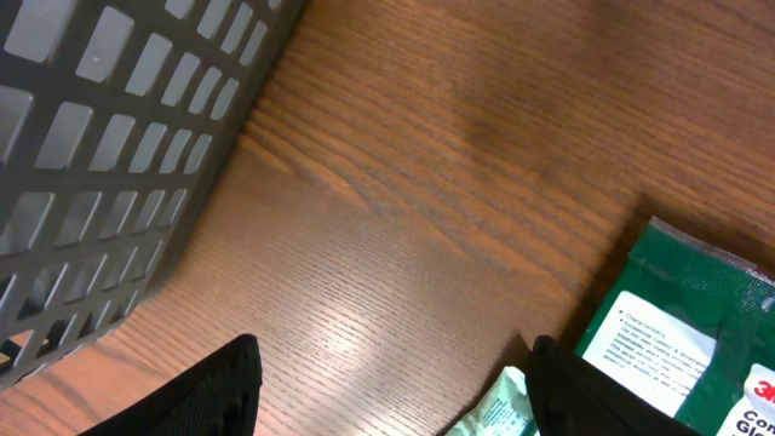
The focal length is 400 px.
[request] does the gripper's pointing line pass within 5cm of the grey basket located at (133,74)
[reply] no
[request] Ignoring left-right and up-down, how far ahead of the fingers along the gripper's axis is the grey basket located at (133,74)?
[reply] Looks like 9.5cm.
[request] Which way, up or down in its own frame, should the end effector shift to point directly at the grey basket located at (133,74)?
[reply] Move the gripper up.
